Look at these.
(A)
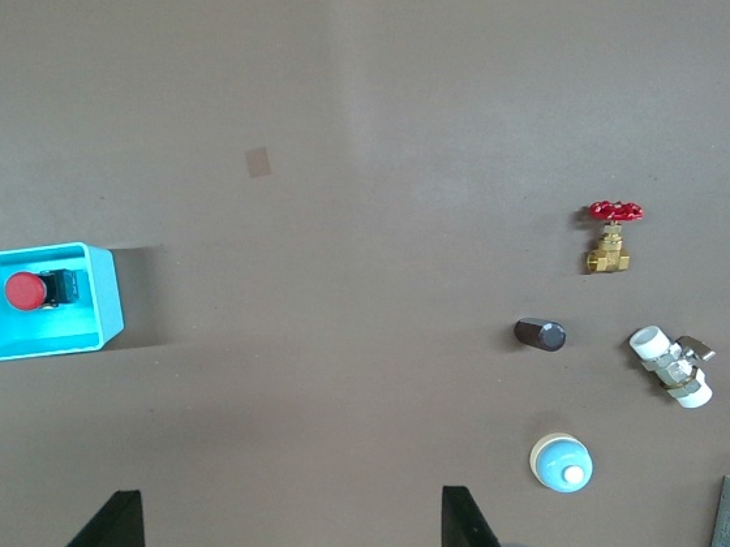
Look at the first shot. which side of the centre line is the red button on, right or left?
left
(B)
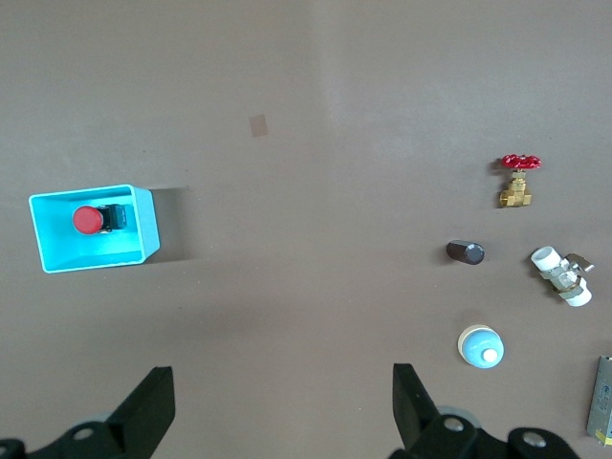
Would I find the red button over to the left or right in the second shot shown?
left
